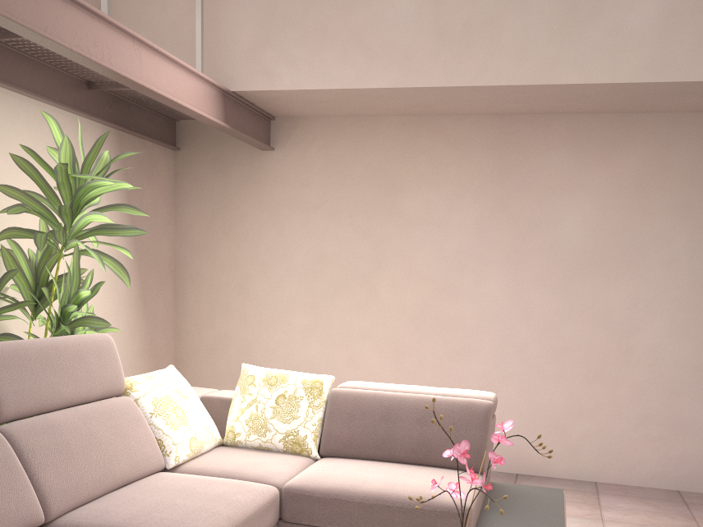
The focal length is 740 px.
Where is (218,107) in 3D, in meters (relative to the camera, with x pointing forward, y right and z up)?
(4.54, -0.75, 0.84)

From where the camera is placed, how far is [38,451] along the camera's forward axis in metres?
2.40

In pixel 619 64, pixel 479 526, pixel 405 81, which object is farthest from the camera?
pixel 405 81

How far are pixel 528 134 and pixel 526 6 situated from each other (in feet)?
2.74

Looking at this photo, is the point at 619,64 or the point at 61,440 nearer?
the point at 61,440

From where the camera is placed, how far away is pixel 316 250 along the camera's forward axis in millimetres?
5205

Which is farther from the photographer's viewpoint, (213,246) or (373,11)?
(213,246)

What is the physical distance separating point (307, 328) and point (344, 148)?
119 centimetres

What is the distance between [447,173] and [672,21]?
1.47 m

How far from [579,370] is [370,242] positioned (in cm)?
159

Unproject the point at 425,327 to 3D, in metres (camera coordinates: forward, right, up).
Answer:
(4.99, 0.49, -0.42)

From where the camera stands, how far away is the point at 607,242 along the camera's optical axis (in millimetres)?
4720

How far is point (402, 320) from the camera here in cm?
503

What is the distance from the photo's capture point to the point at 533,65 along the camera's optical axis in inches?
166

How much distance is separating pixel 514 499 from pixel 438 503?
2.45 ft

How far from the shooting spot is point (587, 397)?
470 cm

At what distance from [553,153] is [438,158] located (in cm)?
70

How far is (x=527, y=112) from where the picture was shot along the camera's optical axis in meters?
4.82

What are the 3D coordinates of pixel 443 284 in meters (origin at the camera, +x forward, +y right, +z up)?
(4.97, 0.60, -0.14)

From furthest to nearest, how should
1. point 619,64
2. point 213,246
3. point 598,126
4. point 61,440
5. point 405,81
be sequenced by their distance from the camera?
point 213,246, point 598,126, point 405,81, point 619,64, point 61,440

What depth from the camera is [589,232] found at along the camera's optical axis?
475 centimetres

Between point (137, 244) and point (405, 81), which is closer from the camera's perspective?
point (405, 81)

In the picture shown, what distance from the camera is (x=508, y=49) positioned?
4251 millimetres
